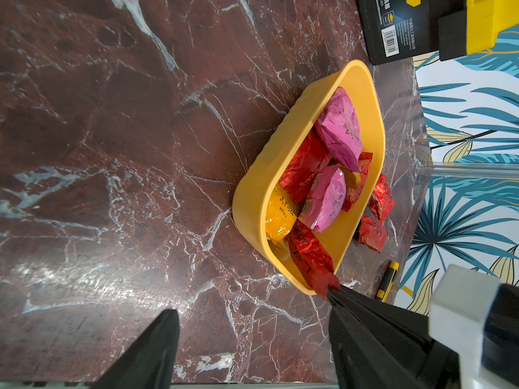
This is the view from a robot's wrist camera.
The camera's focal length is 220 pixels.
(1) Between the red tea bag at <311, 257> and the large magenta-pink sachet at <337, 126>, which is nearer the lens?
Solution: the large magenta-pink sachet
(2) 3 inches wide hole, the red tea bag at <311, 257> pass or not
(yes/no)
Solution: yes
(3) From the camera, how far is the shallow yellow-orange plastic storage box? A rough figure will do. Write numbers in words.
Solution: eight inches
